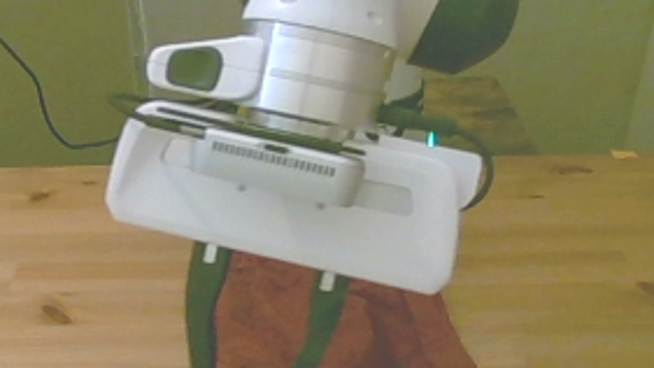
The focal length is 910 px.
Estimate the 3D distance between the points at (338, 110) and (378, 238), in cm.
7.5
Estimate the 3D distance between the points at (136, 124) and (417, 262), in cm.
17.6
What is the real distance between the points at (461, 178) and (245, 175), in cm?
12.0
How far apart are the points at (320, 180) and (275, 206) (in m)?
0.029
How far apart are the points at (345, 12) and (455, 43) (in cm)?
12.1
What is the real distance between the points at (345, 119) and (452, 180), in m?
0.067
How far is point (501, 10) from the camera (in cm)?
55.8
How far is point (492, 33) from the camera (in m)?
0.565
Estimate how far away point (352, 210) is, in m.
0.504
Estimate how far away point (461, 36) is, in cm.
56.0
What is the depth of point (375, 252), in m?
0.504
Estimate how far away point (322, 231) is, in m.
0.508
